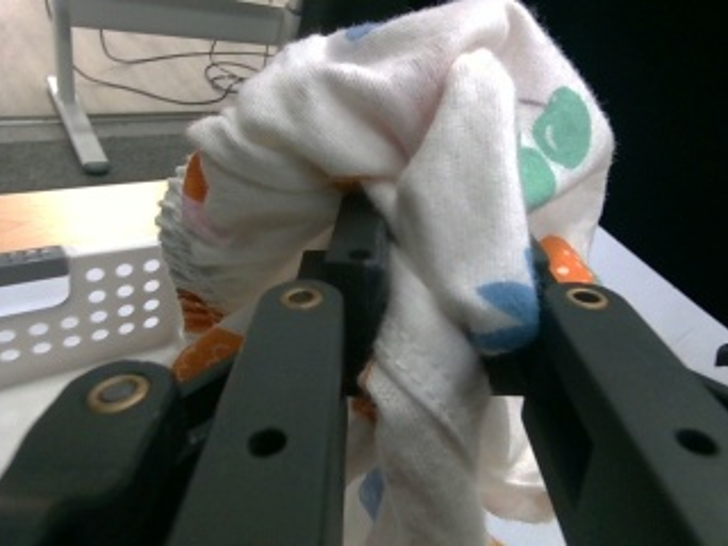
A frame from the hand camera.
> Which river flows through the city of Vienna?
The Danube
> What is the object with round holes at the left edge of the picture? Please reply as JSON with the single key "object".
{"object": "perforated plastic basket"}
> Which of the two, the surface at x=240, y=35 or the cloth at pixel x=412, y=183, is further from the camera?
The surface at x=240, y=35
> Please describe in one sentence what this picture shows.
A dark gripper is holding a bunched-up white fabric item with colourful printed shapes, with a perforated light-coloured container to the left and a table leg and cables in the background.
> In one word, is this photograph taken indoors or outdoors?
Indoors
